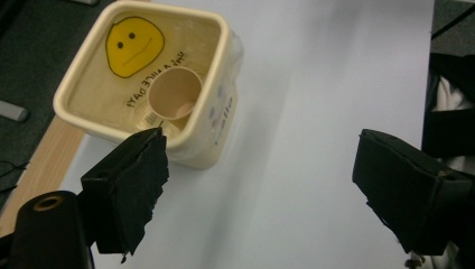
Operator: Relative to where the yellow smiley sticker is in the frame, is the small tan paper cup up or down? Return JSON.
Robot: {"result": "down"}
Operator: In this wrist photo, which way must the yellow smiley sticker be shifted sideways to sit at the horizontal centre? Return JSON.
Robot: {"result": "right"}
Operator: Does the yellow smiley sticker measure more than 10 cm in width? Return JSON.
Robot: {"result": false}
